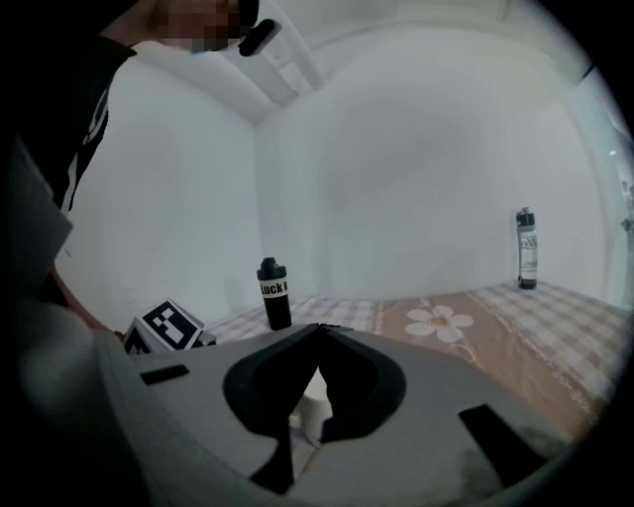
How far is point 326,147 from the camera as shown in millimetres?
594

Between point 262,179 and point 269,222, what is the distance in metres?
0.261

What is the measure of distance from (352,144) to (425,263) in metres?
0.559

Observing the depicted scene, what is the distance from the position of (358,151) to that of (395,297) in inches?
23.73

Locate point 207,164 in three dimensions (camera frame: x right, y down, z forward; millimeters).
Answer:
(-517, -403, 549)

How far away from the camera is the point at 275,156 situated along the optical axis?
0.720 m

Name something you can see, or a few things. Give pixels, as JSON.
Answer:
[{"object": "slim bottle", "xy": [529, 248]}]

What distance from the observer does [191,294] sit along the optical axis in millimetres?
468

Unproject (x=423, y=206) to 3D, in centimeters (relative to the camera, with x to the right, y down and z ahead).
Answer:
(37.7, -15.7, 45.5)

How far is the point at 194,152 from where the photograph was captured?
19.17 inches

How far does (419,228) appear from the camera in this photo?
0.466 metres

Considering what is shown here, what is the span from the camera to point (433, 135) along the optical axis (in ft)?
1.325

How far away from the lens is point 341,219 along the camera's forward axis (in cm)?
59.0

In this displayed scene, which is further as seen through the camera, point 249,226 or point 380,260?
point 249,226

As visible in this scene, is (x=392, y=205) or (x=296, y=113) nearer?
(x=392, y=205)

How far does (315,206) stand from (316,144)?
0.309 metres

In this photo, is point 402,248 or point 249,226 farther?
point 249,226

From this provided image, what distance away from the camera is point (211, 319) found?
51.7 cm
